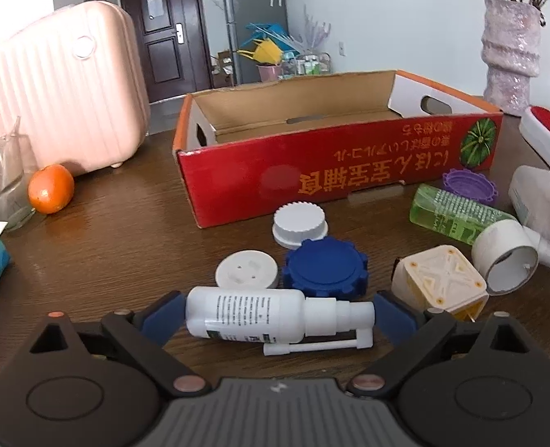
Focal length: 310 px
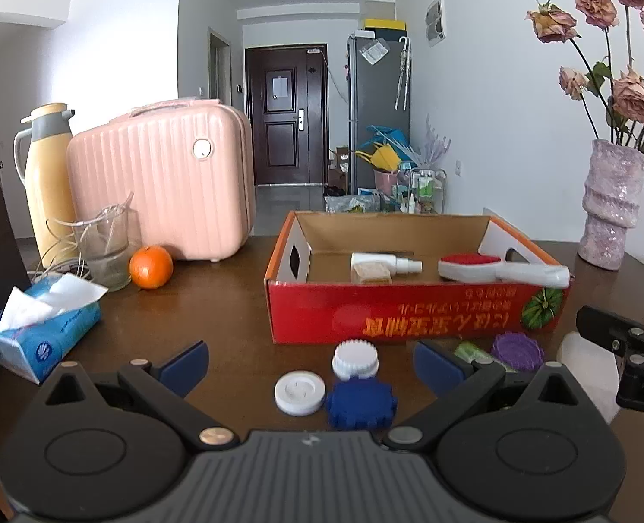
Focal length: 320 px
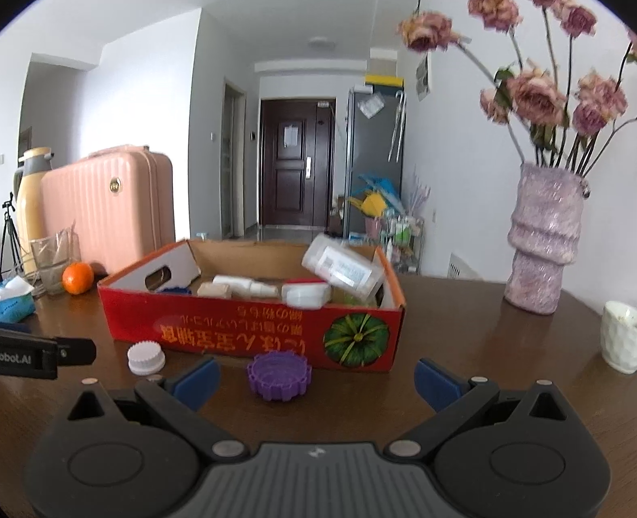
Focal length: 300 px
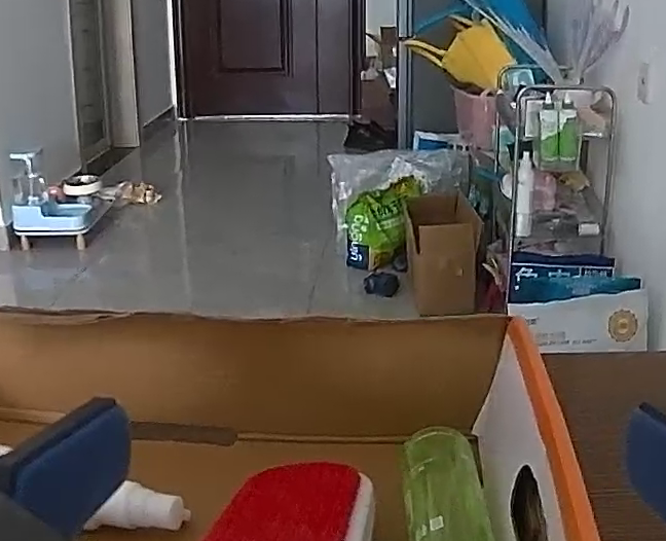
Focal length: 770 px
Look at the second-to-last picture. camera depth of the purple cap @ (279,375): 23.2 cm
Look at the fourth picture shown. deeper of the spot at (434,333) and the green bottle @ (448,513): the spot at (434,333)
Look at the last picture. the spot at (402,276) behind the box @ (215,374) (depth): 203.4 cm
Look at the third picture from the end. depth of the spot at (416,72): 232.2 cm
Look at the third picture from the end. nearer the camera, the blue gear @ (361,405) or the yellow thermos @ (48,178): the blue gear
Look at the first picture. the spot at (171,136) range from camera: 45.2 cm
